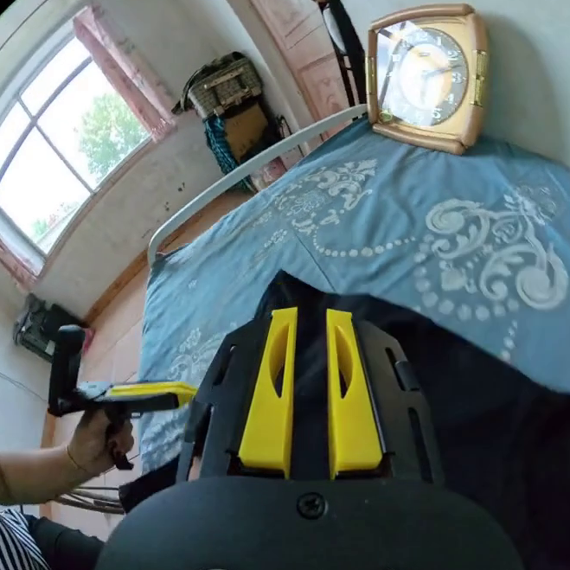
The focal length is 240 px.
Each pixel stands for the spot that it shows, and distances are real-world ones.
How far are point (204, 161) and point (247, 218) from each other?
2.53 meters

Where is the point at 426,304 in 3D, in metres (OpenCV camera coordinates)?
(0.195, 0.022, 0.298)

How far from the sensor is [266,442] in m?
0.06

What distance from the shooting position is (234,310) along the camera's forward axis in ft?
1.59

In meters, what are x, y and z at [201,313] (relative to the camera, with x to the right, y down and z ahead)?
(-0.192, 0.061, 0.534)

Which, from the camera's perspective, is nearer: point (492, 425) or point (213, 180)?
point (492, 425)

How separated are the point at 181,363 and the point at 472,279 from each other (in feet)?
1.79

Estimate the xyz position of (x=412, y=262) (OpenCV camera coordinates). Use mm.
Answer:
(200, -40, 352)

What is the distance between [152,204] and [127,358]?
1.83 metres

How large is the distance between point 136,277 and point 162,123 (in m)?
1.94

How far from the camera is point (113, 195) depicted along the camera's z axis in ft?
8.11

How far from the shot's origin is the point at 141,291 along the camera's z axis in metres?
2.70

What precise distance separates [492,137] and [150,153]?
10.156 feet

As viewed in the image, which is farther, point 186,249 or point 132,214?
point 132,214

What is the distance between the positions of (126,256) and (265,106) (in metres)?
2.45

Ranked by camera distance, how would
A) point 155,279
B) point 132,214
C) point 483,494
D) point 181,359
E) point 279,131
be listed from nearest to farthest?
point 483,494, point 181,359, point 155,279, point 279,131, point 132,214

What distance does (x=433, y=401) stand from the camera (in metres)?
0.21

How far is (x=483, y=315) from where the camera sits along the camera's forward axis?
9.61 inches

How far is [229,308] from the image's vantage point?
1.623 feet

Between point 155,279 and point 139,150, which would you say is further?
point 139,150

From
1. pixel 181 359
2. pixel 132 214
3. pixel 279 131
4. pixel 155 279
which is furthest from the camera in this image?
pixel 132 214

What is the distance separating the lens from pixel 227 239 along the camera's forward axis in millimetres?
701

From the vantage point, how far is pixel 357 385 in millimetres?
73
